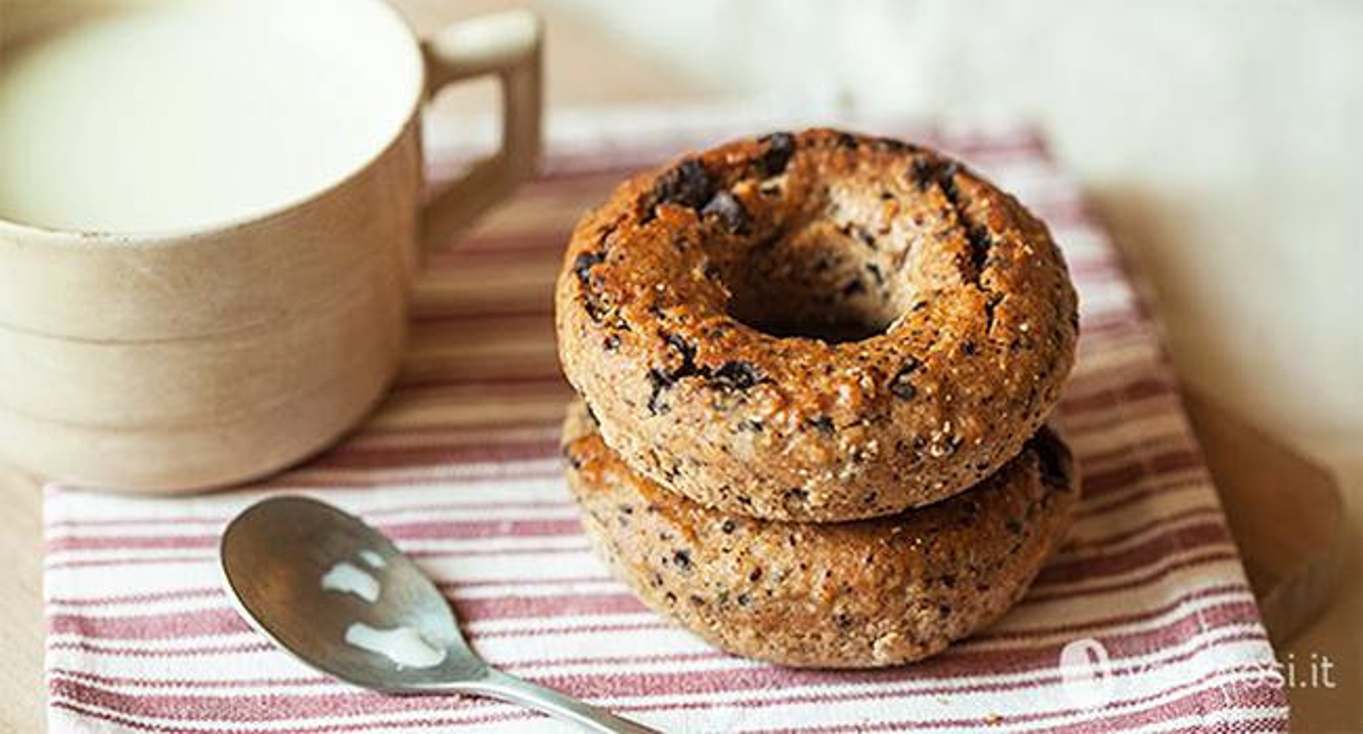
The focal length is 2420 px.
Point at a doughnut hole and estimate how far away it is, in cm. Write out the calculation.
Position in the image: (816, 286)
Endpoints: (724, 279), (913, 294)
Size in pixels = sqrt((913 - 724)^2 + (294 - 279)^2) = 190 px
Physical size: about 2.9 cm
Distance from the camera = focal length * physical size / size in pixels = 2420 * 2.9 / 190 = 36.9 cm
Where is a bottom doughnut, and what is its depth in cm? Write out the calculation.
Position in the image: (827, 565)
Endpoints: (596, 552), (1041, 565)
Size in pixels = sqrt((1041 - 596)^2 + (565 - 552)^2) = 445 px
Physical size: about 6.5 cm
Distance from the camera = focal length * physical size / size in pixels = 2420 * 6.5 / 445 = 35.3 cm
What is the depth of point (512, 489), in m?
0.40
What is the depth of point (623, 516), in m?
0.36
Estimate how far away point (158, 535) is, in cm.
38.8
